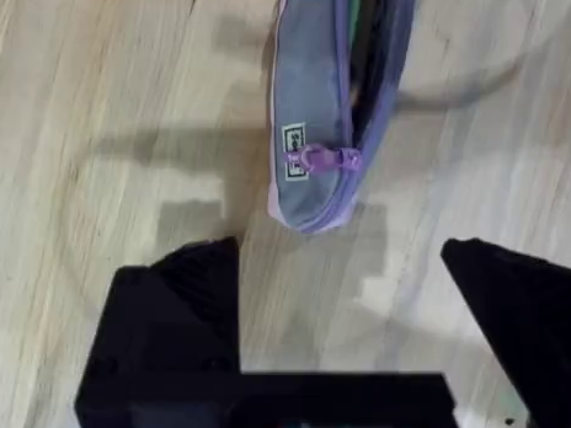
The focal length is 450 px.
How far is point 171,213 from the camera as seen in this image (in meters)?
0.365

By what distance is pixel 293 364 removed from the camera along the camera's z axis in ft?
1.269

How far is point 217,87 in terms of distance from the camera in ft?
1.194

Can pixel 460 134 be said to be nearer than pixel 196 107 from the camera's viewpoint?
No

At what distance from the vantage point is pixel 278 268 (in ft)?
1.248

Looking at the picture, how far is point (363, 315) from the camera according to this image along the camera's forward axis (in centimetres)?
39.3

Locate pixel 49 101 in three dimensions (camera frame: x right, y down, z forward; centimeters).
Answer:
(-19.0, -9.1, 34.6)

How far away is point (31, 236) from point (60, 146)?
0.256 ft

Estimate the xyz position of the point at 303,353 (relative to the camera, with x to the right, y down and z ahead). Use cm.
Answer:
(1.5, 12.0, 38.8)

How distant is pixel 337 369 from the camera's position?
40.6 centimetres

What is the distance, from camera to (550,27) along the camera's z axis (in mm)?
400

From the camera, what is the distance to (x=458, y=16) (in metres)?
0.388

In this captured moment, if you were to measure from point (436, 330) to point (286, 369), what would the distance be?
0.134 m

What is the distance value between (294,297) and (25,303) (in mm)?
225

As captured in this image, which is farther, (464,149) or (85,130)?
(464,149)

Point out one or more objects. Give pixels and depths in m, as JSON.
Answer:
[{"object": "bag", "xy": [324, 89], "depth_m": 0.296}]

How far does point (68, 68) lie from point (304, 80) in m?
0.193

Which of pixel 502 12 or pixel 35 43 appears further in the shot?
pixel 502 12
